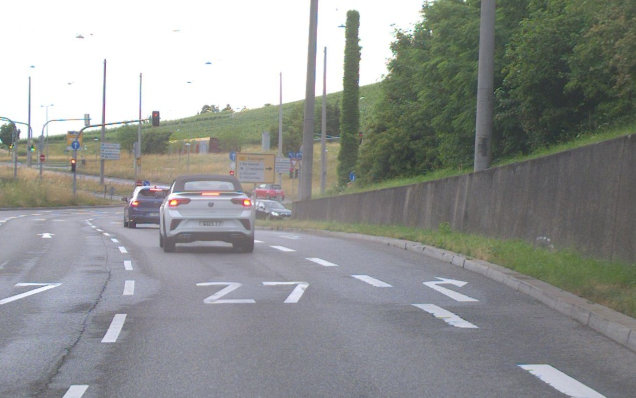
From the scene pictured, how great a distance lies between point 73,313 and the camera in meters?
17.8

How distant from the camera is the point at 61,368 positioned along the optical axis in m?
13.1

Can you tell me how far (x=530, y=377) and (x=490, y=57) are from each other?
28684mm

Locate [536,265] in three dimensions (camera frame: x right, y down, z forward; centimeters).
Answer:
(298, 91, 2342)

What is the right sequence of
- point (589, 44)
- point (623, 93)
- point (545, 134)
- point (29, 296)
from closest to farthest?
point (29, 296) → point (623, 93) → point (589, 44) → point (545, 134)

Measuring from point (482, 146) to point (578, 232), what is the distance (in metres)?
17.3

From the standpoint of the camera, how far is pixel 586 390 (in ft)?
38.9

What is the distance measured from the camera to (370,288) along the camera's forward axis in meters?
21.8

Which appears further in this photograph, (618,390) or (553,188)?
(553,188)

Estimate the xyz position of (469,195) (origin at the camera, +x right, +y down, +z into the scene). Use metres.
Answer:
(3.43, -0.07, 38.64)

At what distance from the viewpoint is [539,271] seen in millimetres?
22948

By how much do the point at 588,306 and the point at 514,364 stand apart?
4.13m

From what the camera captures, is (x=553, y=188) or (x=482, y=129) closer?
(x=553, y=188)

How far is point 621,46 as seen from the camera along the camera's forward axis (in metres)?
28.5

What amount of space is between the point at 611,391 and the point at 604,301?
251 inches

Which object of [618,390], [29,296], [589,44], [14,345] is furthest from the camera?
[589,44]

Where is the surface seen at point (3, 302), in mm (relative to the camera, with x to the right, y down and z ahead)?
(-3570, 1165, 19525)

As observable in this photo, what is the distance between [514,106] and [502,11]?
313 centimetres

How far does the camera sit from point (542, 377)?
41.4 ft

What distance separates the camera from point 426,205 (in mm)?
44537

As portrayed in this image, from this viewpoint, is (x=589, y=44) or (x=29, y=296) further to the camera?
(x=589, y=44)

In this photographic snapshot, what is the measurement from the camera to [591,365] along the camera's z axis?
13419mm

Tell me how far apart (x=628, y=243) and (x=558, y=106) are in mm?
14634
